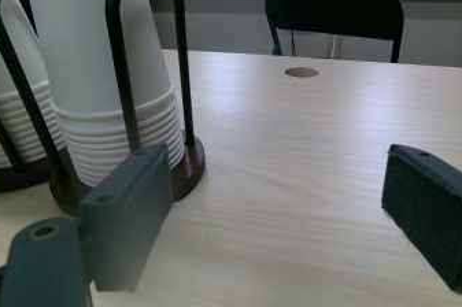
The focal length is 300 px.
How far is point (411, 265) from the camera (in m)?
0.154
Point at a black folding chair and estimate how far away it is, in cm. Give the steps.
Location: (333, 10)
Edge pixels: (267, 12), (403, 22)
Size in the image = √((403 − 267)² + (22 − 12)²) = 136 px
Actual size ≈ 42.8 cm
Distance from the camera = focal length × actual size ÷ size in the image = 300 × 42.8 ÷ 136 = 94.4 cm
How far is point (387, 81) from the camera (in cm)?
39.9
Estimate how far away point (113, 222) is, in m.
0.064
